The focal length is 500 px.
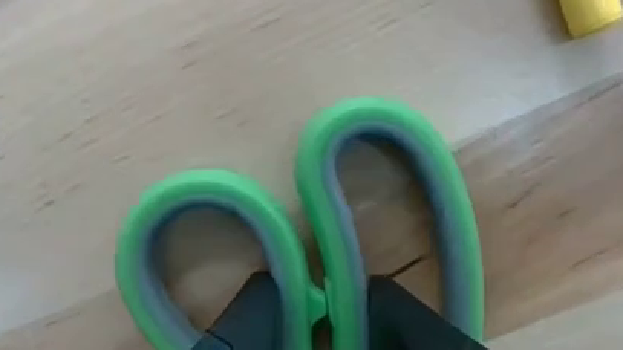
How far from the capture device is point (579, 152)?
9.3 cm

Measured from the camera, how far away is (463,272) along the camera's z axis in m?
0.09

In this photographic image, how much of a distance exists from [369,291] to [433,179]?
0.03 metres

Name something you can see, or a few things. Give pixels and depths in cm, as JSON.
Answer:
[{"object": "green-handled scissors", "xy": [317, 225], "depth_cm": 9.7}]

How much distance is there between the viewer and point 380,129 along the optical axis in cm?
9.3

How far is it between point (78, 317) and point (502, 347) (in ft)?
0.28

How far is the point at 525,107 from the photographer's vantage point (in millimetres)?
93

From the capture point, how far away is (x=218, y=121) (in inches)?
3.78

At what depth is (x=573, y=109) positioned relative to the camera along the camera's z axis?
93mm

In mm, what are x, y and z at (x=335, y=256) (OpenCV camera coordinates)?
(5, 16, 97)

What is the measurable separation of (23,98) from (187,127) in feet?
0.11

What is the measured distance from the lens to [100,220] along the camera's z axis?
0.10 m

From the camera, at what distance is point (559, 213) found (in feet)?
0.31

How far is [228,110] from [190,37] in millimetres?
16

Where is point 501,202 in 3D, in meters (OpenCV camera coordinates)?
(0.036, 0.005, 0.095)
